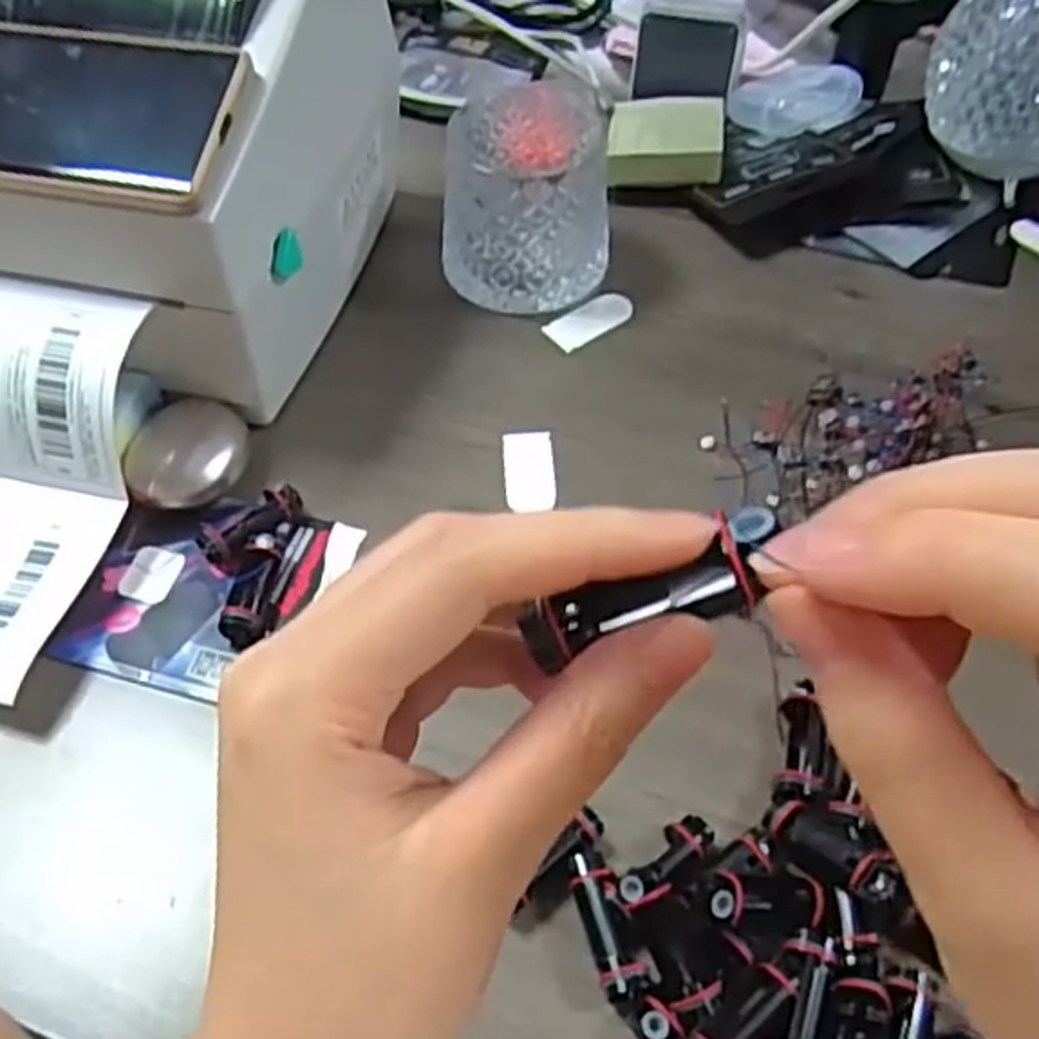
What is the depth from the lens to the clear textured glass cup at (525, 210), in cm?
53.4
